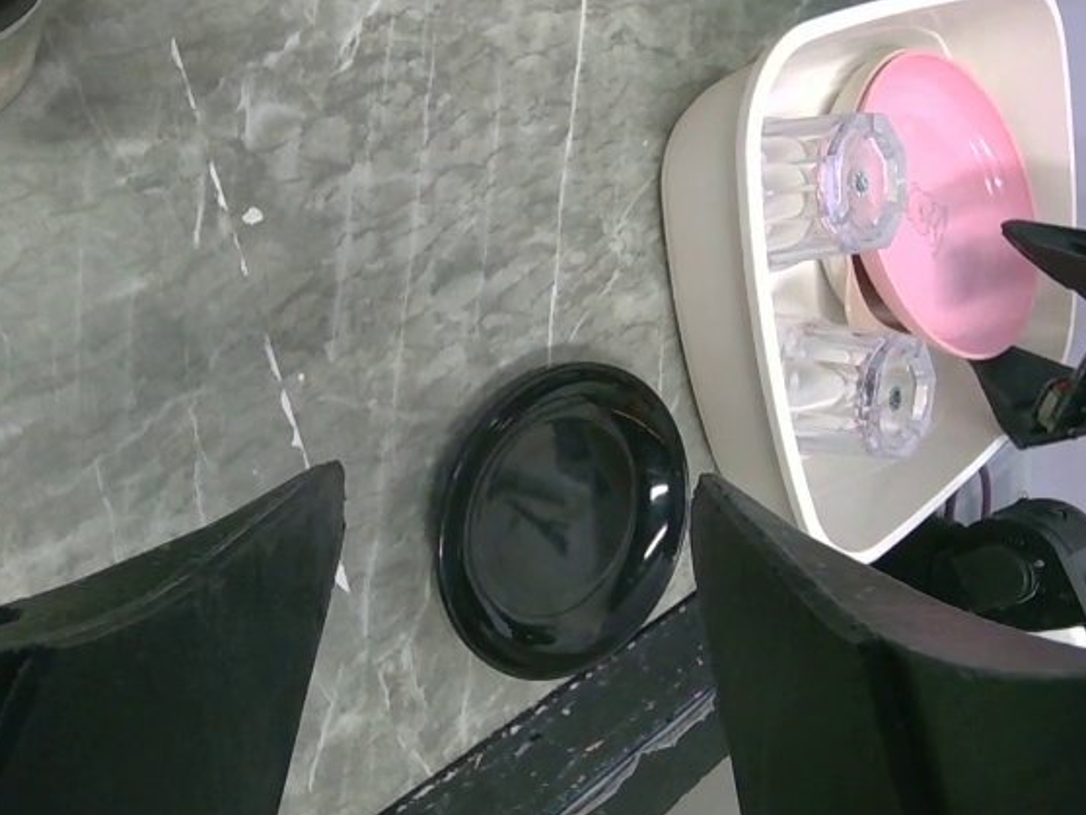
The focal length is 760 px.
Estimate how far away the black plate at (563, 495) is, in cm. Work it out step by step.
Physical span ≈ 14.8 cm
Opposite edges: (557, 677), (568, 364)
Span in pixels = √((568 - 557)² + (677 - 364)²) = 313 px
Distance = focal length × physical span / span in pixels = 760 × 14.8 / 313 = 35.9 cm
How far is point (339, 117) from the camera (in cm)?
28.8
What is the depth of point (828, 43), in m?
0.383
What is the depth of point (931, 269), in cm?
49.1
